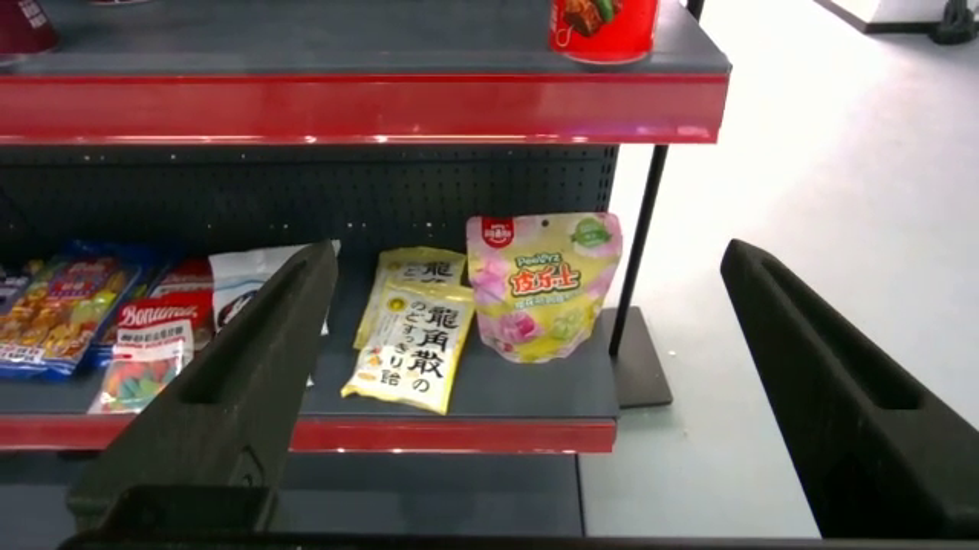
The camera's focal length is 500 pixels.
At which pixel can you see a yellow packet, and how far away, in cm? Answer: (416, 329), 66.9 centimetres
